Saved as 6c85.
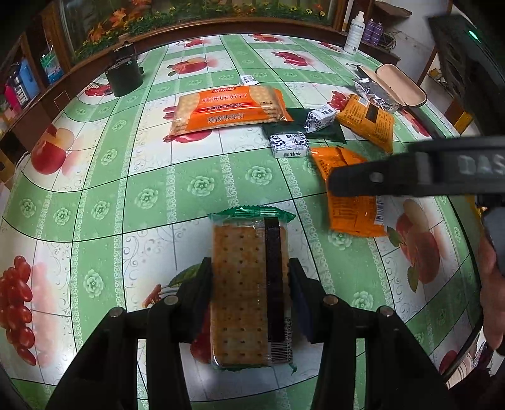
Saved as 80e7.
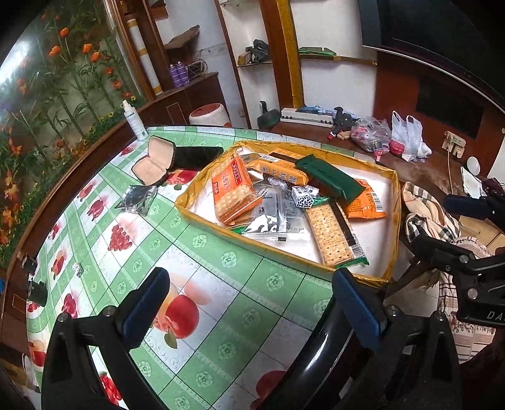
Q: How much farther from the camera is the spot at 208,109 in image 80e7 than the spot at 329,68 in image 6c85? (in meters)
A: 0.964
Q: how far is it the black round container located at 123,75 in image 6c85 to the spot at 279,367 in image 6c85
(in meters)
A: 0.406
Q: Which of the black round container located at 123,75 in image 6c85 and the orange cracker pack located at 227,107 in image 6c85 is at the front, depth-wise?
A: orange cracker pack
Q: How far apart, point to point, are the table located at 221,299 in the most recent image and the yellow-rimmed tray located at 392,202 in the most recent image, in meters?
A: 0.258
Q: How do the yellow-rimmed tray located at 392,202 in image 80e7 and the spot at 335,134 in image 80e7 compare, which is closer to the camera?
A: yellow-rimmed tray located at 392,202 in image 80e7
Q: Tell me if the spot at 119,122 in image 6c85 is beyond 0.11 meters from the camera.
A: Yes.
